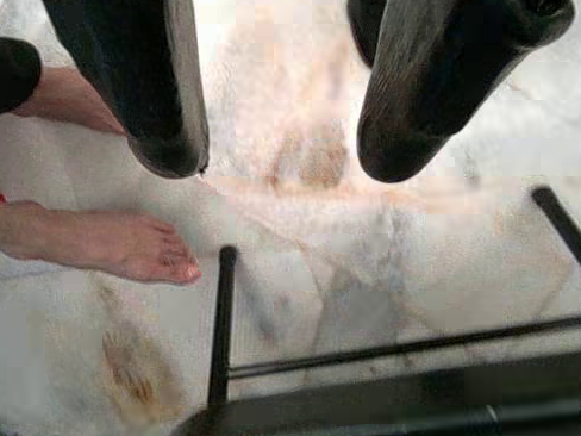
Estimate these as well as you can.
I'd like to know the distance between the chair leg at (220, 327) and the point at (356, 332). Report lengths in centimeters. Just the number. 20.5
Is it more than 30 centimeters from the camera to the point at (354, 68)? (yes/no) yes
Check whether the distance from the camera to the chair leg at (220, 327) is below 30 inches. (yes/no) yes
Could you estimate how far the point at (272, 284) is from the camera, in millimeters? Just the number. 662
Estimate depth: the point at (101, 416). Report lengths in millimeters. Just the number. 738
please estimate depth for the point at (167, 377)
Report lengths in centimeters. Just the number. 71.2
